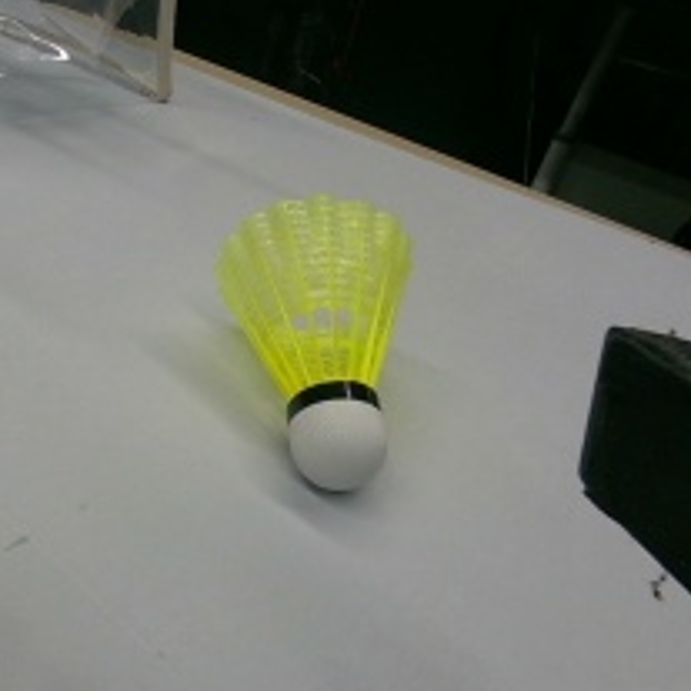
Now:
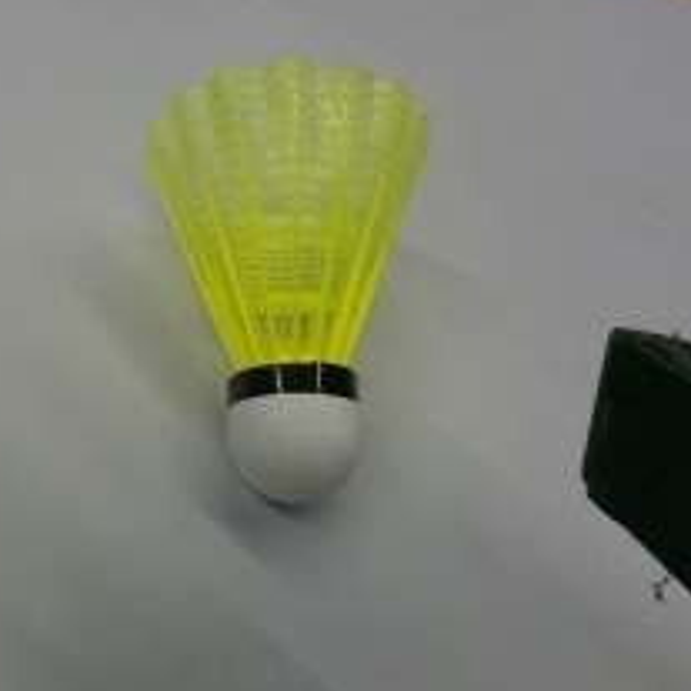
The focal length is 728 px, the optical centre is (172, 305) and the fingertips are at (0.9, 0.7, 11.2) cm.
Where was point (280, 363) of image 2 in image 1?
[326, 382]
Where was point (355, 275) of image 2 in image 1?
[373, 328]
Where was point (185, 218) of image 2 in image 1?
[251, 300]
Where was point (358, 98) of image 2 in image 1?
[367, 220]
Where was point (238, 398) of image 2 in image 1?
[295, 413]
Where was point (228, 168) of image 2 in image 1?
[284, 261]
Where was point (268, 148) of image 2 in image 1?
[311, 248]
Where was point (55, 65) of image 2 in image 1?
[129, 229]
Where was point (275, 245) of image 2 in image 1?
[318, 307]
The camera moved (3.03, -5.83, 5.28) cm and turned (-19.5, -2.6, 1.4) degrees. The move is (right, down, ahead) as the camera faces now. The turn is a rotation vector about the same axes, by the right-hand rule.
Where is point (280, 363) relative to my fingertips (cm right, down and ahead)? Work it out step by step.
In image 1: (326, 382)
Lens distortion: small
Corrected for the turn = (326, 382) rotated by (19.5, 2.6, -1.4) degrees = (364, 126)
Parallax in y = 126 − 363 = -237 px
Pixels from centre = 126 − 305 = -179 px
Depth = (focal length × move down − pixels from centre × move ahead) / parallax = (728 × (-5.83) − (-179) × 5.28) / (-237) = (-4244.24 − (-945.12)) / (-237) = -3299.12 / (-237) = 13.9 cm
Right of the camera = (x − centre x) × depth / focal length = (280 − 172) × 13.9 / 728 = 2.1 cm
Down from the camera = (y − centre y) × depth / focal length = (363 − 305) × 13.9 / 728 = 1.1 cm
Offset = (right, down, depth) − fingertips = (2.1, 1.1, 13.9) − (0.9, 0.7, 11.2) = (1.2, 0.4, 2.7) cm
Between the fingers? no
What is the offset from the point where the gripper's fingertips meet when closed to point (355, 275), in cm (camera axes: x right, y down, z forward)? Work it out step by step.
In image 1: (373, 328)
Lens distortion: small
Corrected for the turn = (373, 328) rotated by (19.5, 2.6, -1.4) degrees = (418, 65)
Parallax in y = 65 − 275 = -210 px
Pixels from centre = 65 − 305 = -240 px
Depth = (focal length × move down − pixels from centre × move ahead) / parallax = (728 × (-5.83) − (-240) × 5.28) / (-210) = (-4244.24 − (-1267.2)) / (-210) = -2977.04 / (-210) = 14.2 cm
Right of the camera = (x − centre x) × depth / focal length = (355 − 172) × 14.2 / 728 = 3.6 cm
Down from the camera = (y − centre y) × depth / focal length = (275 − 305) × 14.2 / 728 = -0.6 cm
Offset = (right, down, depth) − fingertips = (3.6, -0.6, 14.2) − (0.9, 0.7, 11.2) = (2.7, -1.3, 3.0) cm
Between the fingers? no
